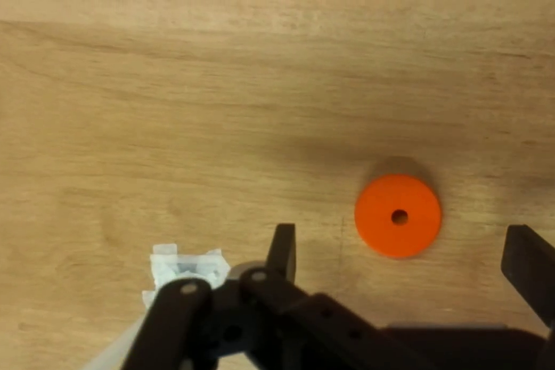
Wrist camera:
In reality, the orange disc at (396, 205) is 4 centimeters wide.
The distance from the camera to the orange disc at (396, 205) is 17 centimeters.
